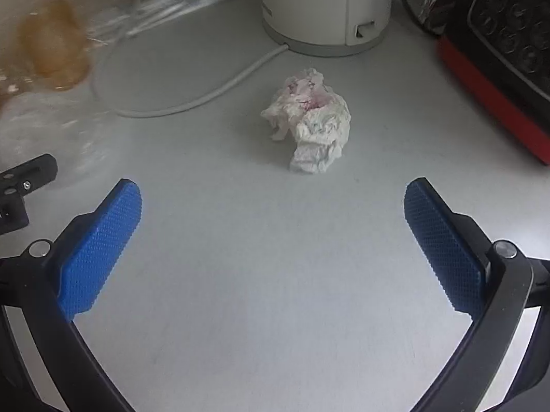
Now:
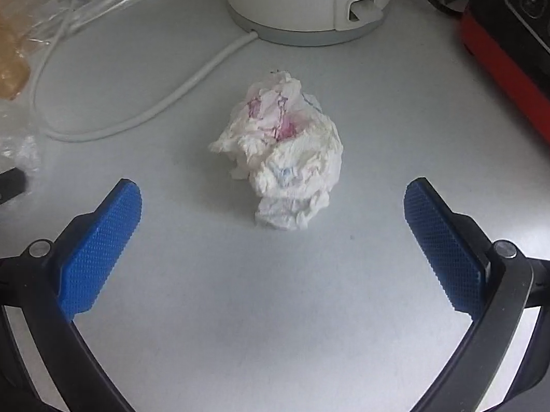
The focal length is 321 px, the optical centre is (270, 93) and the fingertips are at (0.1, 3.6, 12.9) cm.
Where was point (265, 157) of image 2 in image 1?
[301, 117]
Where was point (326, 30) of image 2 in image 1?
[339, 44]
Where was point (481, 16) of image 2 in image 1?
[452, 36]
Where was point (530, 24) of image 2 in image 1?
[485, 39]
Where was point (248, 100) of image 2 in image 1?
[287, 85]
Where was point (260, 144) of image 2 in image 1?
[297, 110]
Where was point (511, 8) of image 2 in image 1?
[473, 28]
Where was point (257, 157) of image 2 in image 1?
[295, 117]
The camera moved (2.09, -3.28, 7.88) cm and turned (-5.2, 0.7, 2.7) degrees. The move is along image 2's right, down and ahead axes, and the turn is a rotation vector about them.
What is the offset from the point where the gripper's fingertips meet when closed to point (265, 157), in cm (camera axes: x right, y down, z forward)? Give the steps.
In image 1: (301, 117)
Lens distortion: small
With the camera's turn undone = (301, 117) rotated by (5.2, -0.7, -2.7) degrees = (297, 86)
Disparity in y = 86 - 157 = -71 px
Pixels from centre = 86 - 93 = -7 px
Depth = (focal length * move down - pixels from centre * move ahead) / disparity = (321 * (-3.28) - (-7) * 7.88) / (-71) = (-1052.88 - (-55.16)) / (-71) = -997.72 / (-71) = 14.1 cm
Right of the camera = (x - centre x) * depth / focal length = (265 - 270) * 14.1 / 321 = -0.2 cm
Down from the camera = (y - centre y) * depth / focal length = (157 - 93) * 14.1 / 321 = 2.8 cm
From the fingertips = (right, down, depth) - fingertips = (-0.2, 2.8, 14.1) - (0.1, 3.6, 12.9) = (-0.3, -0.8, 1.2) cm
Between the fingers? maybe
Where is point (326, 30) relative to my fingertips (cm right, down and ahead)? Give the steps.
In image 1: (339, 44)
Lens distortion: small
With the camera's turn undone = (339, 44) rotated by (5.2, -0.7, -2.7) degrees = (333, 11)
Disparity in y = 11 - 30 = -19 px
Pixels from centre = 11 - 93 = -82 px
Depth = (focal length * move down - pixels from centre * move ahead) / disparity = (321 * (-3.28) - (-82) * 7.88) / (-19) = (-1052.88 - (-646.16)) / (-19) = -406.72 / (-19) = 21.4 cm
Right of the camera = (x - centre x) * depth / focal length = (326 - 270) * 21.4 / 321 = 3.7 cm
Down from the camera = (y - centre y) * depth / focal length = (30 - 93) * 21.4 / 321 = -4.2 cm
From the fingertips = (right, down, depth) - fingertips = (3.7, -4.2, 21.4) - (0.1, 3.6, 12.9) = (3.6, -7.8, 8.5) cm
Between the fingers? no
